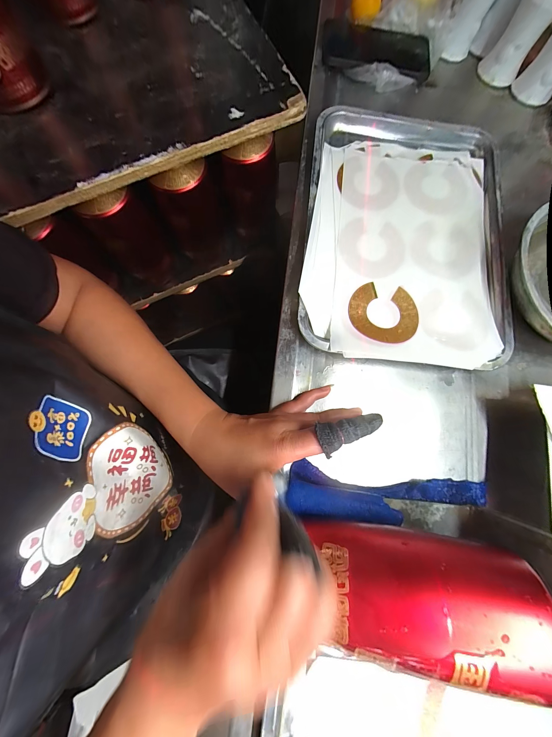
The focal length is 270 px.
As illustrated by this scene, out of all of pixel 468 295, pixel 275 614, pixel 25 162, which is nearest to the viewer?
pixel 275 614

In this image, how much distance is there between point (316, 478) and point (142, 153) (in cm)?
37.7

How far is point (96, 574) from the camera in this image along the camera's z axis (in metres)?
0.187

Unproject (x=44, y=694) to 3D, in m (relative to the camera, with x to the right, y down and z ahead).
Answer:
(-0.134, 0.188, 0.154)

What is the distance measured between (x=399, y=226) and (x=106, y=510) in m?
0.437

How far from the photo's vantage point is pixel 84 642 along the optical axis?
0.177m

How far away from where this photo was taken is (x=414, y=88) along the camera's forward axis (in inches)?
15.99

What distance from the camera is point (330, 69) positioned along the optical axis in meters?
0.405

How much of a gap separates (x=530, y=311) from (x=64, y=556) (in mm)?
484

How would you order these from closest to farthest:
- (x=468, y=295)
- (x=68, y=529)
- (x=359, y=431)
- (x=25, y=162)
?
(x=68, y=529), (x=359, y=431), (x=25, y=162), (x=468, y=295)

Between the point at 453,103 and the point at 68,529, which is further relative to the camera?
the point at 453,103

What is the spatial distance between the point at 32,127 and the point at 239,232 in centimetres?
25.9

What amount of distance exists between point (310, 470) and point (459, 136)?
49.4 cm

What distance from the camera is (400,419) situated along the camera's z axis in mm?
315

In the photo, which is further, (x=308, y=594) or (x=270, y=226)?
(x=270, y=226)

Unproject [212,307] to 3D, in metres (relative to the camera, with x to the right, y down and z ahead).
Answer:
(-0.163, -0.156, 0.686)

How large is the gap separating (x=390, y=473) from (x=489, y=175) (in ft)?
1.407

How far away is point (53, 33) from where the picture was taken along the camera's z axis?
1.049 feet

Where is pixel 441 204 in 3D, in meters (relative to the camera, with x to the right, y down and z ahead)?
(0.226, -0.223, 0.365)

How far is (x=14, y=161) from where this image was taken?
270mm

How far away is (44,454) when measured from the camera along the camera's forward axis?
154mm

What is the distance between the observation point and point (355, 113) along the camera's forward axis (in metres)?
0.374
